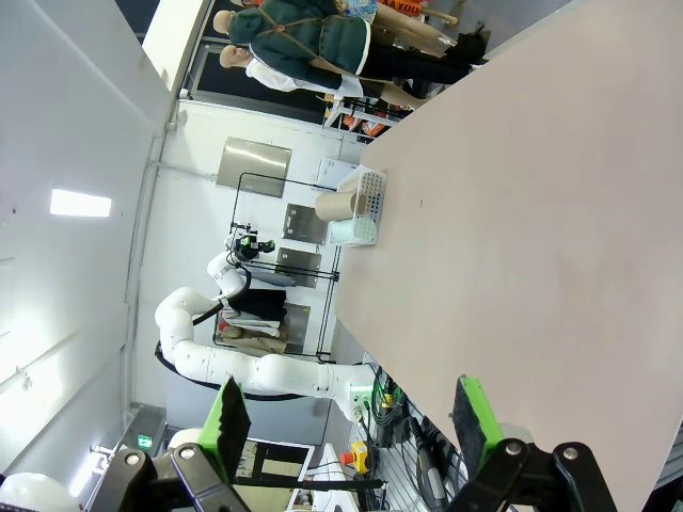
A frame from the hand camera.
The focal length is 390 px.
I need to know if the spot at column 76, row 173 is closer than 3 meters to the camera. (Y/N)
Y
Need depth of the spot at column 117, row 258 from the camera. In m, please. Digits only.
3.38
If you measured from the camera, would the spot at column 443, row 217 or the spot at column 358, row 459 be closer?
spot at column 443, row 217
